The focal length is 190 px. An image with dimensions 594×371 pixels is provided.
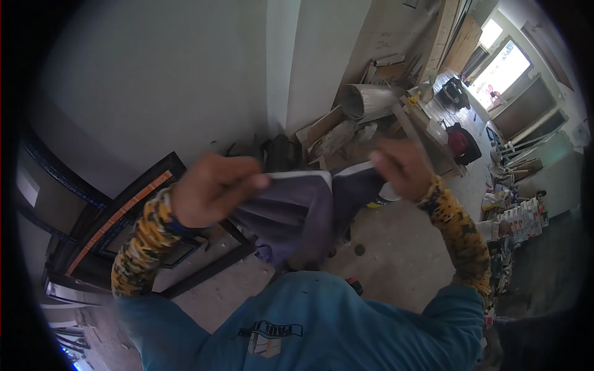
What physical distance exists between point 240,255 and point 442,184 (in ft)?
4.532

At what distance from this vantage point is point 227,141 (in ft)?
3.772

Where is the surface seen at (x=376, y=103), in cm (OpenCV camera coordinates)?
(59.6, -73.4, 142.6)

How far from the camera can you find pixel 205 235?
1.208m

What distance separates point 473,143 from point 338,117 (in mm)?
1287

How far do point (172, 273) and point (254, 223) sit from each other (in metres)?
1.588

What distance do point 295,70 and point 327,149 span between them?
0.906 m

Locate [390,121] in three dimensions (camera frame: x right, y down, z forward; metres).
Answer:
(0.932, -0.763, 1.873)

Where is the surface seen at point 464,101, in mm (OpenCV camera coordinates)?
(2335, -1299, 1831)

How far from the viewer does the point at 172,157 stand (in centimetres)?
51.8

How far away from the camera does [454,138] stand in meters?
1.248

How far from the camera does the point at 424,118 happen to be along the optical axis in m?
1.372

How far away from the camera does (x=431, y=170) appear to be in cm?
22.9

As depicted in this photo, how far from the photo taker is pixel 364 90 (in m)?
1.274

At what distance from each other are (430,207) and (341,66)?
901 mm

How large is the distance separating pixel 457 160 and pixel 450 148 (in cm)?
14.0

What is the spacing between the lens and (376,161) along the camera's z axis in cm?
21.9

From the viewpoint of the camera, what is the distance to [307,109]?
38.84 inches
